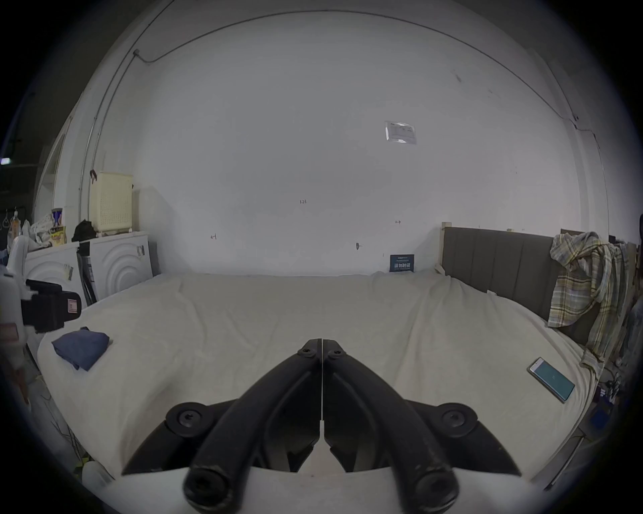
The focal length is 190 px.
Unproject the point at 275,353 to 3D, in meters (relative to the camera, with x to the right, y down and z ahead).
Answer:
(-0.114, 0.239, 0.426)

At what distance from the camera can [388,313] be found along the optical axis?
2.039 feet

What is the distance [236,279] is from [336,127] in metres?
1.149

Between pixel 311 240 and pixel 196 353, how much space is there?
0.917 m

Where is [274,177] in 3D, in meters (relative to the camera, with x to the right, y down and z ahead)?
(-0.298, -0.509, 1.125)

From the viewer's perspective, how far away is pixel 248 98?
3.321 feet

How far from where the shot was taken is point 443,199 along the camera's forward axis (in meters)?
1.122

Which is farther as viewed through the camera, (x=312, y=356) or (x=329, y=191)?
(x=329, y=191)

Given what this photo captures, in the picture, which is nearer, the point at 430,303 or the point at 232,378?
the point at 232,378

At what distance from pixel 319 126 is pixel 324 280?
3.234ft

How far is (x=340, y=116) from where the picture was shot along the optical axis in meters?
1.043

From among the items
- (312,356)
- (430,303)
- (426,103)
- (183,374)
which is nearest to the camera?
(312,356)

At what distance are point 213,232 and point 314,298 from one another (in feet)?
2.969

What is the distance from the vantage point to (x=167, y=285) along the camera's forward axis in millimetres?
837

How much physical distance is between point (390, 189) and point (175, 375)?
4.401 ft

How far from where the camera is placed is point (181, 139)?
41.77 inches

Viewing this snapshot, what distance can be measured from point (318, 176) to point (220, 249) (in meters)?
0.826

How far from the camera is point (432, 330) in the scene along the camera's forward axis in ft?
1.553

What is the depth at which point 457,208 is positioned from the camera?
112.8 centimetres

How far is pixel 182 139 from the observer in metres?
1.062

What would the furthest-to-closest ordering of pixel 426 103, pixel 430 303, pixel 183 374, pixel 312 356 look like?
pixel 426 103
pixel 430 303
pixel 183 374
pixel 312 356

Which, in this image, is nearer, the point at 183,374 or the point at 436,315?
the point at 183,374

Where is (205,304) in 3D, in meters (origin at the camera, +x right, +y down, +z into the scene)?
(-0.472, 0.192, 0.671)
